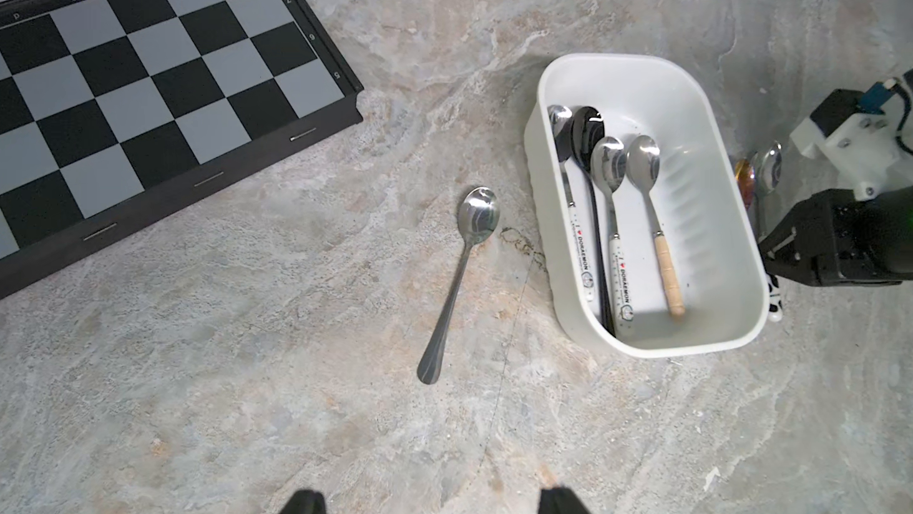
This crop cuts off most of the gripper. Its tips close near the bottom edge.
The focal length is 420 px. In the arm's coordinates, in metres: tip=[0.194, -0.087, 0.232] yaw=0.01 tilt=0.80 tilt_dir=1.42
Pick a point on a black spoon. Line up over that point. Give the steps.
Black spoon: pixel (588, 130)
Where the gripper would land: (382, 447)
Offset right in the image ≈ 0.184 m
Offset up in the image ≈ 0.262 m
Image right, in the arm's axes = (cos(yaw), sin(yaw)) = (cos(0.01), sin(0.01)) = (1.000, 0.010)
Image up, in the arm's axes = (-sin(yaw), cos(yaw)) = (-0.010, 1.000)
Move = offset right · image right + offset up · image up = 0.184 · (1.000, 0.010) + 0.262 · (-0.010, 1.000) = (0.181, 0.264) m
New position = tip + move = (0.194, -0.087) + (0.181, 0.264) = (0.375, 0.177) m
Distance to move = √(0.181² + 0.264²) = 0.320 m
Lined up before moving (within 0.02 m)? 0.320 ≥ 0.02, so no
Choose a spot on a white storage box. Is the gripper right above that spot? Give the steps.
White storage box: pixel (642, 90)
Where the gripper would land: (382, 447)
Offset right in the image ≈ 0.235 m
Offset up in the image ≈ 0.299 m
Image right, in the arm's axes = (cos(yaw), sin(yaw)) = (cos(0.01), sin(0.01)) = (1.000, 0.010)
Image up, in the arm's axes = (-sin(yaw), cos(yaw)) = (-0.010, 1.000)
Move = offset right · image right + offset up · image up = 0.235 · (1.000, 0.010) + 0.299 · (-0.010, 1.000) = (0.232, 0.301) m
New position = tip + move = (0.194, -0.087) + (0.232, 0.301) = (0.426, 0.214) m
Distance to move = √(0.232² + 0.301²) = 0.380 m
Lined up (within 0.02 m)? 0.380 ≥ 0.02, so no
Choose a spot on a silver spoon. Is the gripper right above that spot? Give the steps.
Silver spoon: pixel (642, 150)
Where the gripper would land: (382, 447)
Offset right in the image ≈ 0.239 m
Offset up in the image ≈ 0.249 m
Image right, in the arm's axes = (cos(yaw), sin(yaw)) = (cos(0.01), sin(0.01)) = (1.000, 0.010)
Image up, in the arm's axes = (-sin(yaw), cos(yaw)) = (-0.010, 1.000)
Move = offset right · image right + offset up · image up = 0.239 · (1.000, 0.010) + 0.249 · (-0.010, 1.000) = (0.237, 0.251) m
New position = tip + move = (0.194, -0.087) + (0.237, 0.251) = (0.431, 0.164) m
Distance to move = √(0.237² + 0.251²) = 0.345 m
Lined up (within 0.02 m)? 0.345 ≥ 0.02, so no
